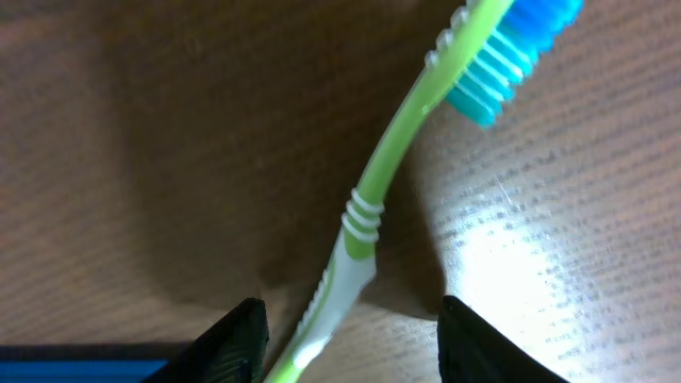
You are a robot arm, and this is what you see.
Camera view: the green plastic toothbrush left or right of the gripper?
right
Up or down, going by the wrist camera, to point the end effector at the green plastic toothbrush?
up
